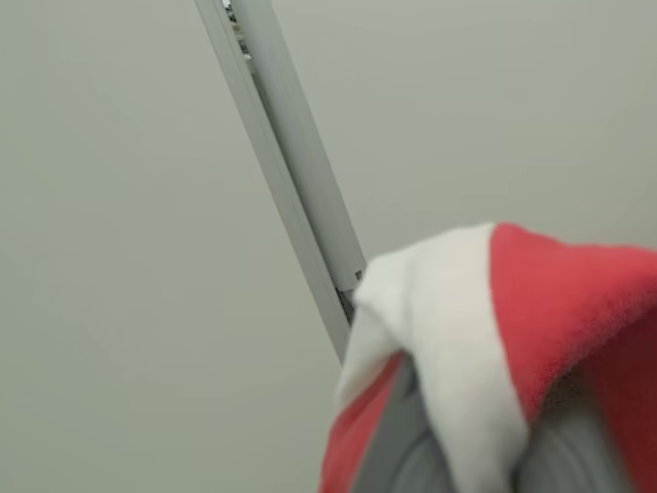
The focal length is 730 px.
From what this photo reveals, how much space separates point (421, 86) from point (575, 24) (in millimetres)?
295

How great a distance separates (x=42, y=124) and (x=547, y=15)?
0.62m

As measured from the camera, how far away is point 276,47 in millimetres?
757

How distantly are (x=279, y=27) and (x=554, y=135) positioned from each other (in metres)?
0.41

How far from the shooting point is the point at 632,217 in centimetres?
104.2

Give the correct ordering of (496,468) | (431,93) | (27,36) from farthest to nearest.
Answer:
(431,93)
(27,36)
(496,468)

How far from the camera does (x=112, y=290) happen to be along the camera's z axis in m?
0.68

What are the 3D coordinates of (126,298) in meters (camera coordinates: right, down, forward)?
(-0.169, 0.045, 0.685)

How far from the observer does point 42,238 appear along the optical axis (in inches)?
25.73

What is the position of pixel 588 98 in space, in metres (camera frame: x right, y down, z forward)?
(0.370, -0.215, 0.985)

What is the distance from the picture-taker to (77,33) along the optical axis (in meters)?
0.67

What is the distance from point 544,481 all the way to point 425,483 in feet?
0.04

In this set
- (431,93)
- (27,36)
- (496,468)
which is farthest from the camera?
(431,93)

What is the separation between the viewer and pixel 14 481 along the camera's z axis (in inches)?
25.31

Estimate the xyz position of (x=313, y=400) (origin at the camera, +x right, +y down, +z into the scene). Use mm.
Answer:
(-12, 160, 776)

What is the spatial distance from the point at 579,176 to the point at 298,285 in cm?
45.6

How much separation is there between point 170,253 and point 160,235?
0.02 m

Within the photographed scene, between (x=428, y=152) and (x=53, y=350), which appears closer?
(x=53, y=350)

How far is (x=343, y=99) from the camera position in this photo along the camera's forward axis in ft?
2.59

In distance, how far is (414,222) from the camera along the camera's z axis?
0.83 m

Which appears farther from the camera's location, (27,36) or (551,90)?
(551,90)

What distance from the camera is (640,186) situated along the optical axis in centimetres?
105.1

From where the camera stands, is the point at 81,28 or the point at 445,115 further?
the point at 445,115
